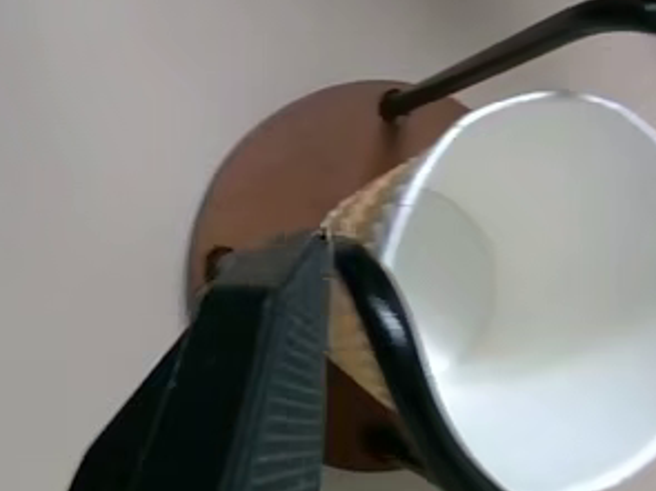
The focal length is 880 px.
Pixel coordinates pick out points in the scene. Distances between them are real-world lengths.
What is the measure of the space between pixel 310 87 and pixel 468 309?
0.076 m

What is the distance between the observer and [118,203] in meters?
0.231

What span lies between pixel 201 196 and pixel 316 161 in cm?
3.2

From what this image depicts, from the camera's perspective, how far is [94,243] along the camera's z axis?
229 millimetres

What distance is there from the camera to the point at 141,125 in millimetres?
233

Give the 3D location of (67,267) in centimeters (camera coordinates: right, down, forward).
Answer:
(-6.4, 0.5, 22.8)

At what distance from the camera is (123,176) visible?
23.2cm

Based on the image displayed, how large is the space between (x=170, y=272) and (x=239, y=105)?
0.159 ft

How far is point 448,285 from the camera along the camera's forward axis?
0.241 m

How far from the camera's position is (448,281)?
24.1cm

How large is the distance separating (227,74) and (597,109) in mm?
112

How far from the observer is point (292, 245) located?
9.6cm

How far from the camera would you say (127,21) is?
0.766 feet

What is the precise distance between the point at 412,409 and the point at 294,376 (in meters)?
0.048

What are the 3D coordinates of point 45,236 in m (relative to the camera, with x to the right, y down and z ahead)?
(-0.070, -0.003, 0.226)

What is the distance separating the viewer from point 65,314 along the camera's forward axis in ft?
0.745

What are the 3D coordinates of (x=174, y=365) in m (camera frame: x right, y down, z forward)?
(-0.013, 0.010, 0.076)

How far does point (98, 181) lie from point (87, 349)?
4.2 cm
